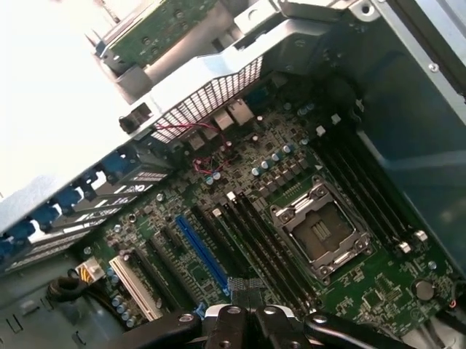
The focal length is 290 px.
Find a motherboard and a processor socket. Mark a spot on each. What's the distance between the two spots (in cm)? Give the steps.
Motherboard: at (279, 200), depth ≈ 31.1 cm
Processor socket: at (322, 229), depth ≈ 30.8 cm
Gap across the image ≈ 5.6 cm
Depth gap = 31.1 - 30.8 = 0.3 cm
Straight-line distance = √(gap across the image² + depth gap²) = √(5.6² + 0.3²) = 5.6 cm
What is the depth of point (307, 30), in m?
0.180
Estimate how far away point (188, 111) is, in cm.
23.6
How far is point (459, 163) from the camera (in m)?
0.201
